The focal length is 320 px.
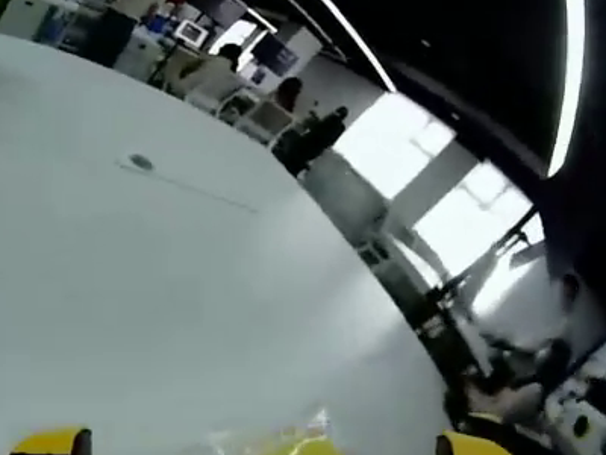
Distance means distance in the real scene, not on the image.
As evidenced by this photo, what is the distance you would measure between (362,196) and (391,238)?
83.9 cm

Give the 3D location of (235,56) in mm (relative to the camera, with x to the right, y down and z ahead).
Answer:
(-543, -1556, 2551)

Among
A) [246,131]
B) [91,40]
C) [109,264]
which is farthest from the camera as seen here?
[246,131]

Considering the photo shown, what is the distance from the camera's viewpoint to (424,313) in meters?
0.963

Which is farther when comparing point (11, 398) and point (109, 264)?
point (109, 264)

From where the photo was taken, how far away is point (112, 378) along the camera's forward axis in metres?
0.163

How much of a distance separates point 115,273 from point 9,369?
13.1 centimetres

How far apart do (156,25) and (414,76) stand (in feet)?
12.703

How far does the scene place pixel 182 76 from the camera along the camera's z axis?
243.7cm

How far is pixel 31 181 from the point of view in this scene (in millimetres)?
229

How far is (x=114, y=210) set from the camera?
298mm

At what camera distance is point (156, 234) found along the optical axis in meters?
0.322

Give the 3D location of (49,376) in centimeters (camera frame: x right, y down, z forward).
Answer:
(-14.8, 8.1, 12.9)

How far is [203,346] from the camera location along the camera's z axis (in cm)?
24.8

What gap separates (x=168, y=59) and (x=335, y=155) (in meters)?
2.369

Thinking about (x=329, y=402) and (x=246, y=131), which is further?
(x=246, y=131)

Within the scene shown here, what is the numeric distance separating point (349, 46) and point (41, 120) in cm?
600.8

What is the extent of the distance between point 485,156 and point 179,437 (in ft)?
17.599

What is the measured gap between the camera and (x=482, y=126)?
3.655 meters

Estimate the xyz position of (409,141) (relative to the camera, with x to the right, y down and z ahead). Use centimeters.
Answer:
(180.5, -148.5, 510.3)

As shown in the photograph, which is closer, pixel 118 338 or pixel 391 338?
pixel 118 338

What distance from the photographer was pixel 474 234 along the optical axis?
14.125 feet

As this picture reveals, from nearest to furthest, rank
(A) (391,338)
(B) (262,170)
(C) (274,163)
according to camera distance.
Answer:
(A) (391,338) < (B) (262,170) < (C) (274,163)
